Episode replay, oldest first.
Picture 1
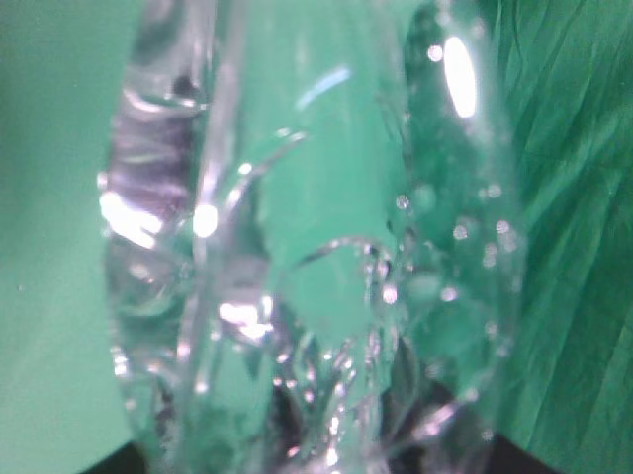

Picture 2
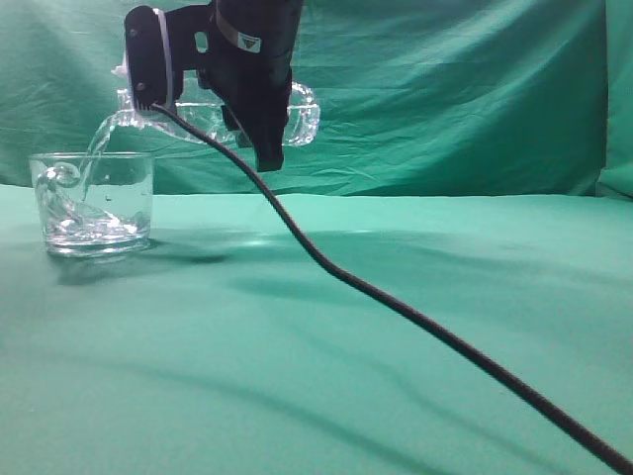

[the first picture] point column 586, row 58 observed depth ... 0.318 meters.
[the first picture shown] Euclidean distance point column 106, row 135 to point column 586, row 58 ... 0.295 meters.
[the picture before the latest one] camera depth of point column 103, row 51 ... 0.199 meters.
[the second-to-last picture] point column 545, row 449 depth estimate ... 0.340 meters.
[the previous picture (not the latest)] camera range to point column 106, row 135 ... 0.208 meters.
